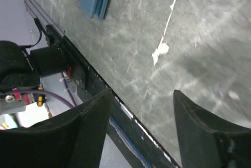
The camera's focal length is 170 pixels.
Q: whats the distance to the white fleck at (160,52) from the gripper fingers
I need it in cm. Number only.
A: 5.6
